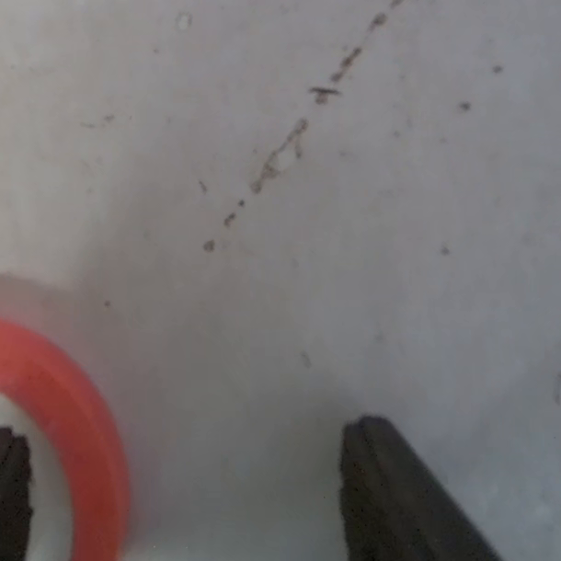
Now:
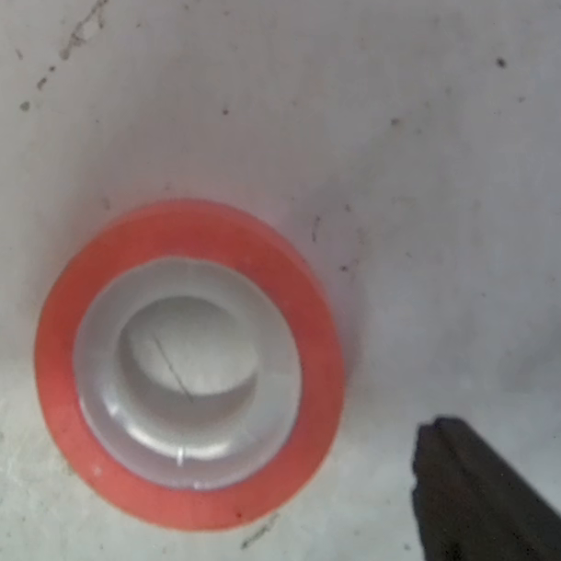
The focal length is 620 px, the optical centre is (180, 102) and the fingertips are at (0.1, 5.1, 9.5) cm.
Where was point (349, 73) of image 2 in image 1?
out of view
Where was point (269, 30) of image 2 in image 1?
[494, 159]
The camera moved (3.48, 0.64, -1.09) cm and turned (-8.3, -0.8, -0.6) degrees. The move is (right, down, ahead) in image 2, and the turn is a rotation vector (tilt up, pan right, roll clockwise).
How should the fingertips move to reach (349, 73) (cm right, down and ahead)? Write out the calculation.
Same point in image 1: out of view, so can't triangulate
Depth by eye ≈ 10.6 cm
Right of the camera = (x − centre x) × depth / focal length = (349 − 180) × 10.6 / 620 = 2.9 cm
Down from the camera = (y − centre y) × depth / focal length = (73 − 102) × 10.6 / 620 = -0.5 cm
From the fingertips = (right, down, depth) − fingertips = (2.9, -0.5, 10.6) − (0.1, 5.1, 9.5) = (2.8, -5.6, 1.1) cm
Between the fingers? no
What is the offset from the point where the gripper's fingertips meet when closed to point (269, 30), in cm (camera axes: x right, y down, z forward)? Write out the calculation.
Same point in image 1: (494, 159)
Lens distortion: small
With the camera's turn undone = (494, 159) rotated by (8.3, 0.8, 0.6) degrees = (504, 72)
Shift in x = 504 − 269 = 235 px
Pixels from centre = 504 − 180 = 324 px
Depth = (focal length × move right − pixels from centre × move ahead) / shift = (620 × 3.48 − 324 × (-1.09)) / 235 = (2157.6 − (-353.16)) / 235 = 2510.76 / 235 = 10.7 cm
Right of the camera = (x − centre x) × depth / focal length = (269 − 180) × 10.7 / 620 = 1.5 cm
Down from the camera = (y − centre y) × depth / focal length = (30 − 102) × 10.7 / 620 = -1.2 cm
From the fingertips = (right, down, depth) − fingertips = (1.5, -1.2, 10.7) − (0.1, 5.1, 9.5) = (1.4, -6.3, 1.2) cm
Between the fingers? no
